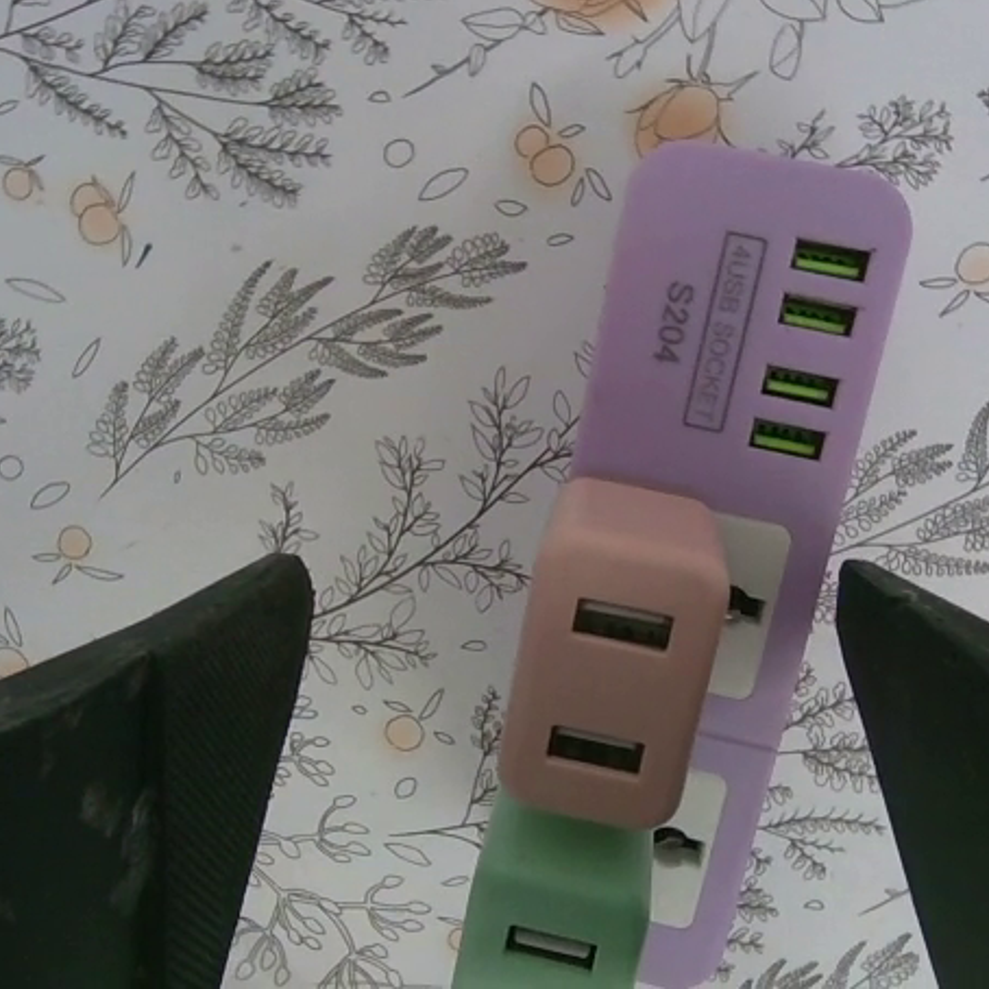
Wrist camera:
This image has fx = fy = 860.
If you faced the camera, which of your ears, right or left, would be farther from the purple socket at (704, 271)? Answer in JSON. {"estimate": "right"}
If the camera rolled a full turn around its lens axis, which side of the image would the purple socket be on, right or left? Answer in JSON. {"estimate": "right"}
